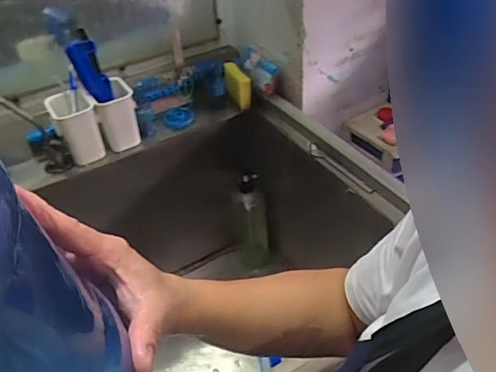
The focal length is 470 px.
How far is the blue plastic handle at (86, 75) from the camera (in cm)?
85.2
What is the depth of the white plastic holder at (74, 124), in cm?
87.0
